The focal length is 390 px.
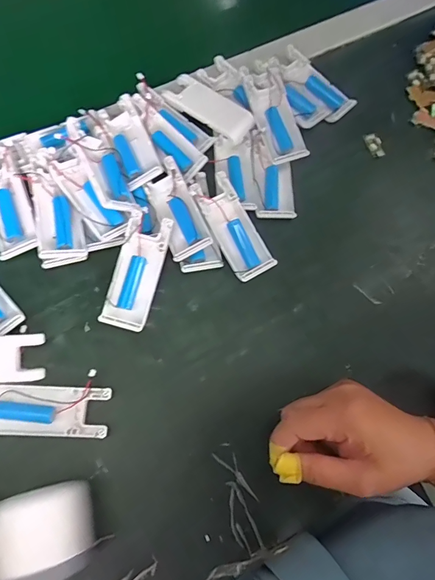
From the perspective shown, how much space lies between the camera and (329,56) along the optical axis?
18.83 inches

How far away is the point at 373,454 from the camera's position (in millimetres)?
269

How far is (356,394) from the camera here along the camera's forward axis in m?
0.288

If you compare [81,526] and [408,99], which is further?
[408,99]

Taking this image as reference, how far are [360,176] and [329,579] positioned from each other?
14.98 inches

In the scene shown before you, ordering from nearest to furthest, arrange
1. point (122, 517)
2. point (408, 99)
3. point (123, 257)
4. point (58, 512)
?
1. point (58, 512)
2. point (122, 517)
3. point (123, 257)
4. point (408, 99)

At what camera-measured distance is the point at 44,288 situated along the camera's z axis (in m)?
0.358

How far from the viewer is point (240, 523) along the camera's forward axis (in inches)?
12.11

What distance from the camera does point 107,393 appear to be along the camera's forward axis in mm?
322

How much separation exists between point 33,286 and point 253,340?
210mm

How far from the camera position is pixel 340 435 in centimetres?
27.4

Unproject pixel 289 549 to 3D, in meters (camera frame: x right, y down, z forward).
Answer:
(0.058, 0.209, 0.311)

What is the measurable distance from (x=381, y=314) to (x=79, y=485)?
0.302 meters

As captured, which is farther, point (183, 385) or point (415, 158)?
point (415, 158)

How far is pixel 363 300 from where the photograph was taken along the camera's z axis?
376mm

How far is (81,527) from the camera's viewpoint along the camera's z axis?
27.3 cm

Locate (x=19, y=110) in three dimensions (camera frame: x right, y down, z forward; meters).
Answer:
(-0.397, -0.361, 0.774)

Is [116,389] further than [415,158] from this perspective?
No

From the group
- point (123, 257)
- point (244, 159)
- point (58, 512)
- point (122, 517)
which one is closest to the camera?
point (58, 512)

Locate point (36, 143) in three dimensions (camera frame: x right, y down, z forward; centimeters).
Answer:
(-18.6, -15.0, 39.5)

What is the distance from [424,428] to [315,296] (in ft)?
0.469

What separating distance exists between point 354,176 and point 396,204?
5.6 centimetres

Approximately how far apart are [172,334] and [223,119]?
0.232 m
